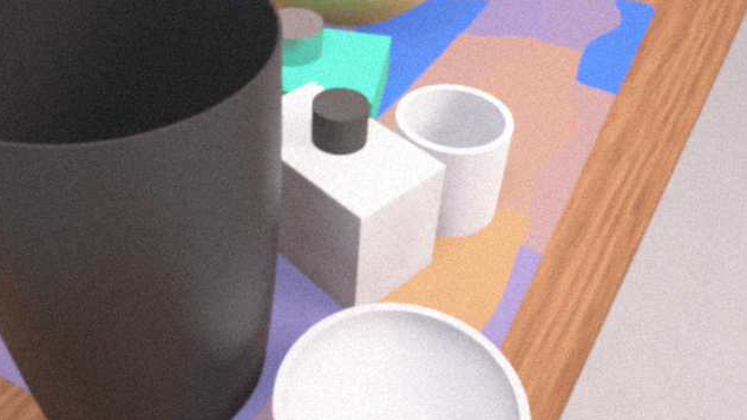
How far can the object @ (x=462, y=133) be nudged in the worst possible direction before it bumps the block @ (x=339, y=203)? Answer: 10 mm
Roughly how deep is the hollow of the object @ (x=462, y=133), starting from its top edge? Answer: 49 mm
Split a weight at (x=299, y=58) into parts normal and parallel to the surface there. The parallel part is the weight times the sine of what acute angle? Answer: 90°
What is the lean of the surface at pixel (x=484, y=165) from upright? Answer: 0°
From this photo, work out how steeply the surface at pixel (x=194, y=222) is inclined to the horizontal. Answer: 89°
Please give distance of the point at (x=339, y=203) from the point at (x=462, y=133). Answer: 113 mm
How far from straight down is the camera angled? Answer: 47°
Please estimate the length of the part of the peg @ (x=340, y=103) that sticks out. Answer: 18 mm
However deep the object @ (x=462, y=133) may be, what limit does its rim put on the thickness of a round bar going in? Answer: 47 mm
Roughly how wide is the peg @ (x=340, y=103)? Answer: 24 mm
